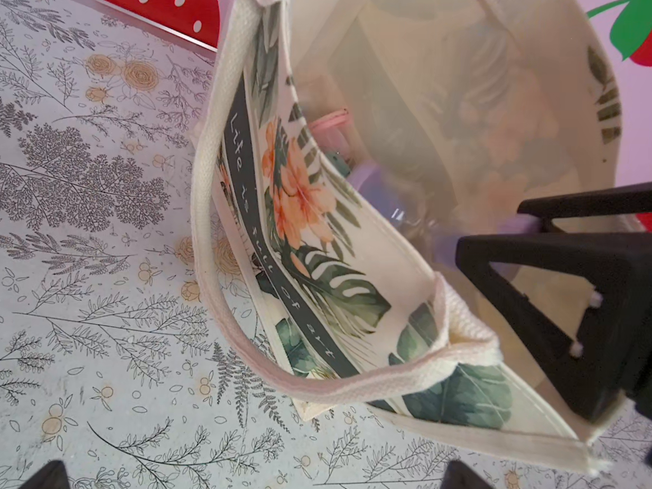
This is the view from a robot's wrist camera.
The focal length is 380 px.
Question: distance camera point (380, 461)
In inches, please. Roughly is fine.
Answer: About 14 inches.

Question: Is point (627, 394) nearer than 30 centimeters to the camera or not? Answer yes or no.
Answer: Yes.

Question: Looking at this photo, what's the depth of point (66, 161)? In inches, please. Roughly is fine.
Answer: About 13 inches.

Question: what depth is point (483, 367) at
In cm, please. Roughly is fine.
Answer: About 12 centimeters.

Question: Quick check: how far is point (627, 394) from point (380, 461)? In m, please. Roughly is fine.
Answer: About 0.26 meters.

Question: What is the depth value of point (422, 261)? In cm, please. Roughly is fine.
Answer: About 13 centimeters.

